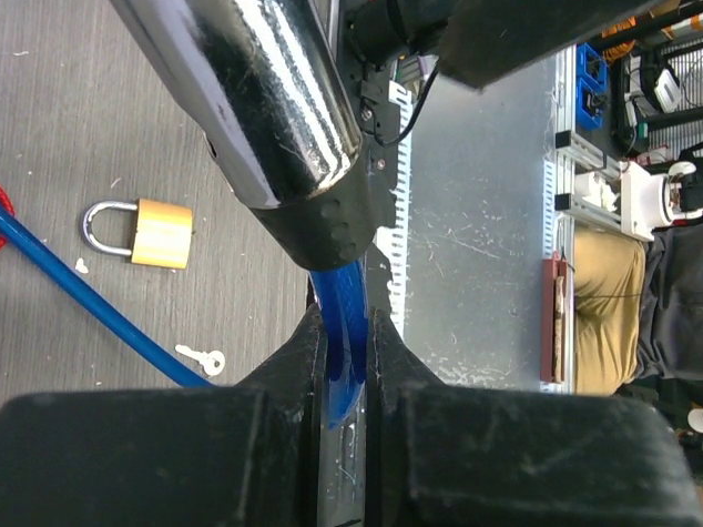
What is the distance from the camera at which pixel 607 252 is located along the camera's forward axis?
86.9 centimetres

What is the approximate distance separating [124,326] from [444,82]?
1.579 feet

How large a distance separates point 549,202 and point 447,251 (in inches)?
11.91

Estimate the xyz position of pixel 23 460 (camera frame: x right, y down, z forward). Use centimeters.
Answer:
(-2.4, 1.4, 3.1)

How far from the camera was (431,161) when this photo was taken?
1.798ft

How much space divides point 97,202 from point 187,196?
0.216ft

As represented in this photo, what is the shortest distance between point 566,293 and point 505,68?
691 millimetres

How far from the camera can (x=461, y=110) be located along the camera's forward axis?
592mm

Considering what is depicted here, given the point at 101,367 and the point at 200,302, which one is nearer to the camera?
the point at 101,367

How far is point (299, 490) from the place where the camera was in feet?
0.228

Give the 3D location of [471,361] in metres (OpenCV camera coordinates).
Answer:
(0.163, 0.132, 0.588)

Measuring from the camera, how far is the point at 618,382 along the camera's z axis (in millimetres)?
896

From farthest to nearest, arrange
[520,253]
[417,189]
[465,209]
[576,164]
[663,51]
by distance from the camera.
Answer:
[663,51] > [576,164] > [520,253] > [465,209] > [417,189]

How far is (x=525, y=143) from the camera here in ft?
2.303

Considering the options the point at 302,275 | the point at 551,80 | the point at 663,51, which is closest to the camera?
the point at 302,275

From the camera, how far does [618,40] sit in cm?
295.5

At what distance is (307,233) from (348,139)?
0.063 ft

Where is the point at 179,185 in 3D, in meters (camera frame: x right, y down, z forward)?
(-0.137, -0.062, 0.344)

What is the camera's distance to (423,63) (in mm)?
529

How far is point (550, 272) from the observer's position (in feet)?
2.349

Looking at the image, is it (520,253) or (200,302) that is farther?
(520,253)

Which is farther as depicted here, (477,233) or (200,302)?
(477,233)
